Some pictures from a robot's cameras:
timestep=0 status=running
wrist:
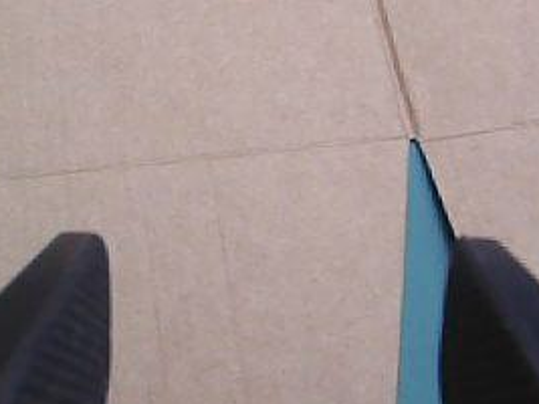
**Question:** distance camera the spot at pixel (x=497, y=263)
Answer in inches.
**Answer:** 4 inches

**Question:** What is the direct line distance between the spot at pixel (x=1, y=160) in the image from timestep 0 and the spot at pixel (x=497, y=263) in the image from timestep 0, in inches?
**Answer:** 8 inches

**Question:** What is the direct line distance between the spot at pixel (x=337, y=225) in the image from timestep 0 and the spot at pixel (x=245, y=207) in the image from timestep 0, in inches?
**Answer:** 1 inch

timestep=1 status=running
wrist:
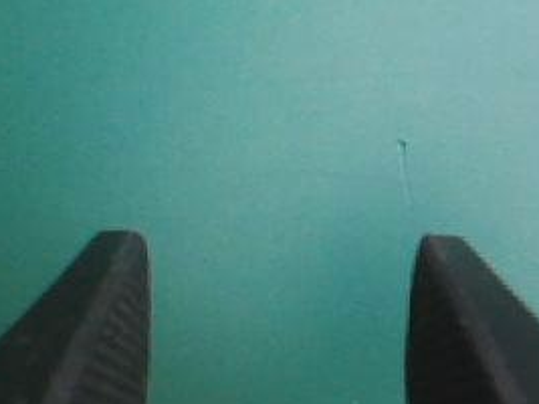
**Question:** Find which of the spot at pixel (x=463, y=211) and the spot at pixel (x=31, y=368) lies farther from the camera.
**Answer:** the spot at pixel (x=463, y=211)

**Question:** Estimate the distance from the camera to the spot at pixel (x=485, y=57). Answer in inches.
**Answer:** 10 inches

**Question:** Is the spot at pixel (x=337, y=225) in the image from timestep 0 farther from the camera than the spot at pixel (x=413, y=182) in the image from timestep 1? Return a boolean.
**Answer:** true

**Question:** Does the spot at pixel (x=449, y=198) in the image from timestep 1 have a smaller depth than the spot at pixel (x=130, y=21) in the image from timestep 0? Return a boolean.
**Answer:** true

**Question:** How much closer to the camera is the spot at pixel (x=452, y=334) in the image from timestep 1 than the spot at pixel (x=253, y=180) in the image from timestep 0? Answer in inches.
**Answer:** 8 inches

